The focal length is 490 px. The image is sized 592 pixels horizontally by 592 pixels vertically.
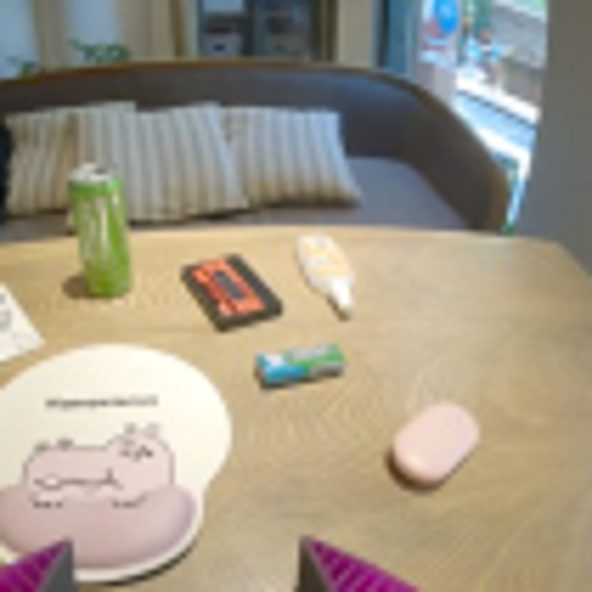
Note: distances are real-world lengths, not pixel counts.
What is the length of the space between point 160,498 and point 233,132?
4.020 ft

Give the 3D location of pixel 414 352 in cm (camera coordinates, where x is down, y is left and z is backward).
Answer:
(5.7, -13.0, -52.4)

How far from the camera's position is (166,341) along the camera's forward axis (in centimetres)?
49.4

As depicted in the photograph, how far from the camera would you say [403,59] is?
2208 millimetres

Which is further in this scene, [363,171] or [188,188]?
[363,171]

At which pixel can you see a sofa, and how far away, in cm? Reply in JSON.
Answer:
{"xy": [177, 143], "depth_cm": 128.2}

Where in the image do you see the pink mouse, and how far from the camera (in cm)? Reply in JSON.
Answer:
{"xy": [436, 442], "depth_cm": 39.9}

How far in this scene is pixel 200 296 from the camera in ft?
1.793

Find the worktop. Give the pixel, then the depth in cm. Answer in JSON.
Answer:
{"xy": [391, 324], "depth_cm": 55.9}

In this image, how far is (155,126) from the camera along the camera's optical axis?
130.7 cm

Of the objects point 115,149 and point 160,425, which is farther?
point 115,149

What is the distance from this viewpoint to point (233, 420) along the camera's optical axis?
16.49 inches

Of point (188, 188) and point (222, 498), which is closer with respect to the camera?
point (222, 498)

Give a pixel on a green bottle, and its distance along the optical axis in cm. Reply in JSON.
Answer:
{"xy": [98, 233], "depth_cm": 49.5}

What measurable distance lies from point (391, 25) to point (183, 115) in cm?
138.1

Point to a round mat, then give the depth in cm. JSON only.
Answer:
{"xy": [109, 453], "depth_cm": 36.7}

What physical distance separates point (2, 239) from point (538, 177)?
60.43 inches

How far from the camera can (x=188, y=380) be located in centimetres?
44.6

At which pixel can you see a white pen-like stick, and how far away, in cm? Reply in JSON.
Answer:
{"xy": [329, 273], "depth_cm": 58.8}

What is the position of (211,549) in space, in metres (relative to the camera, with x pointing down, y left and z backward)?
(0.180, 0.054, -0.316)

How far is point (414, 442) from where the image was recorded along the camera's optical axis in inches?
15.53

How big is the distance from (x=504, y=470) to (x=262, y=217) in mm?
944

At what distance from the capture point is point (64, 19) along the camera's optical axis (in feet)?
7.430
